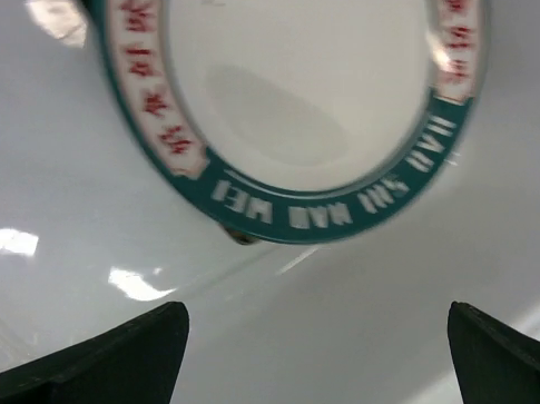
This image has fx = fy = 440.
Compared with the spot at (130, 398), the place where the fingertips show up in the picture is higher.
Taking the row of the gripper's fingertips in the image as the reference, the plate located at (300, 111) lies above it.
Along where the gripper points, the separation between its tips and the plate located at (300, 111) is 6 in.
